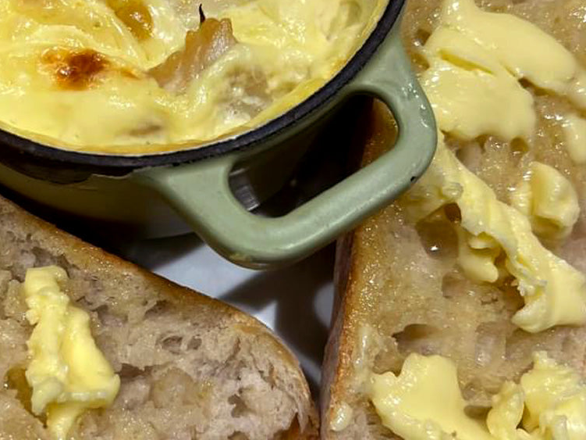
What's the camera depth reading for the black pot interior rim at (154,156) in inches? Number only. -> 9.0
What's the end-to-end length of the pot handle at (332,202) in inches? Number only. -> 1.7
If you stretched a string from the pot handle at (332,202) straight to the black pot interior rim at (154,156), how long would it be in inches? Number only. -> 1.2
